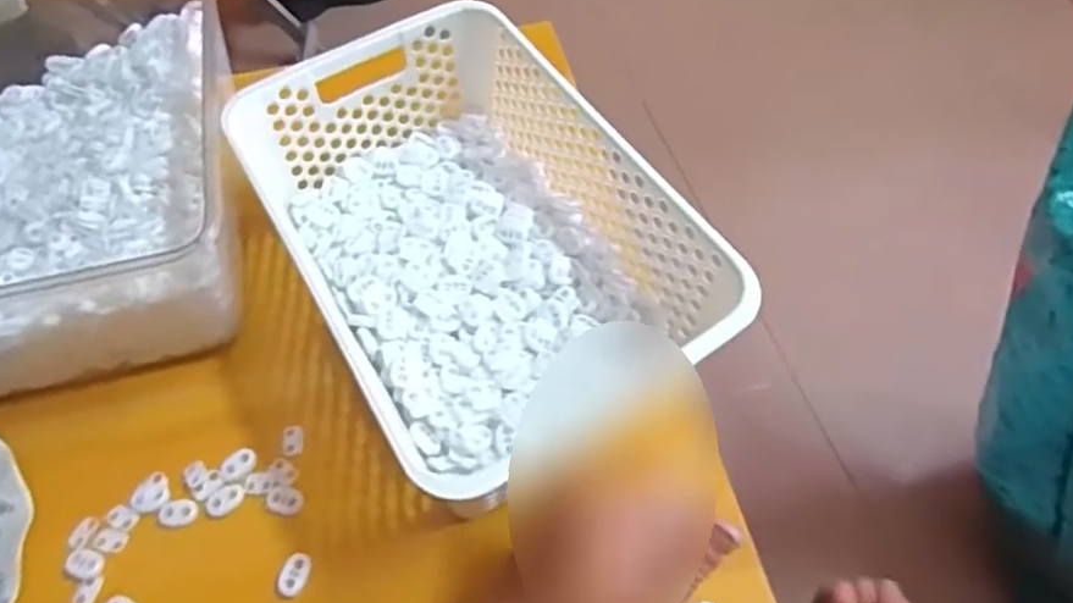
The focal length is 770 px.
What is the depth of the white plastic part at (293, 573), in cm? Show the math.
Edge pixels: (303, 553), (283, 598)
Actual size: about 2.8 cm
Size in the image = sqrt((303 - 283)^2 + (598 - 553)^2) = 49 px
Distance = focal length * actual size / size in the image = 770 * 2.8 / 49 = 44.0 cm
